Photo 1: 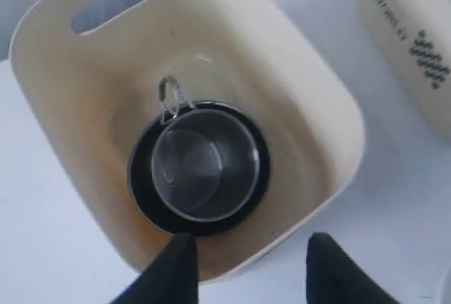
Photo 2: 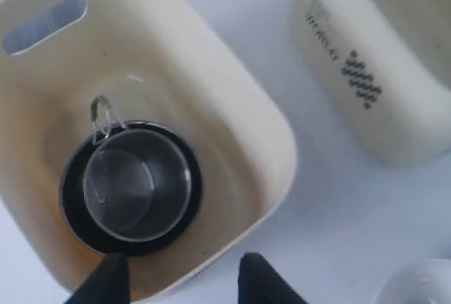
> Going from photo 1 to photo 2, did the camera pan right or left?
right
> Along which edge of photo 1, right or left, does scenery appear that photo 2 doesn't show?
left
